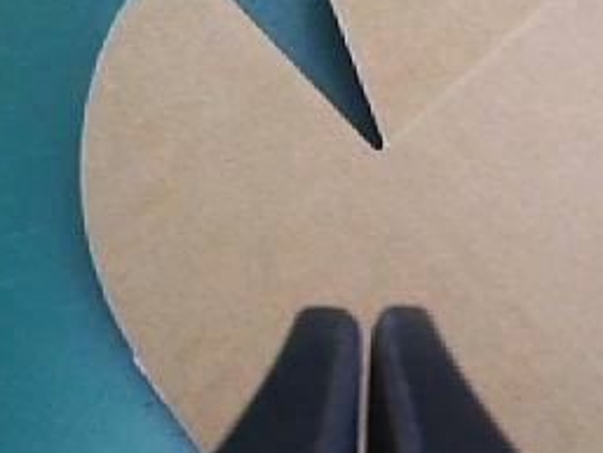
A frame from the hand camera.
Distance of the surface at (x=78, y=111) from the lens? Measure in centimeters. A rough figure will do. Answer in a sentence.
The picture puts the surface at (x=78, y=111) at a depth of 39 centimeters.

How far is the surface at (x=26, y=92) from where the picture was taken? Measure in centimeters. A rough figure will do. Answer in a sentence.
The estimated depth of the surface at (x=26, y=92) from the camera is 39 centimeters.

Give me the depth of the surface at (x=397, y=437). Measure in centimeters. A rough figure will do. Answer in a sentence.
The surface at (x=397, y=437) lies at roughly 9 centimeters from the camera.

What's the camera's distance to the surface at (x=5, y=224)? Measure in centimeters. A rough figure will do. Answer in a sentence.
From where the picture was taken, the surface at (x=5, y=224) is about 38 centimeters away.

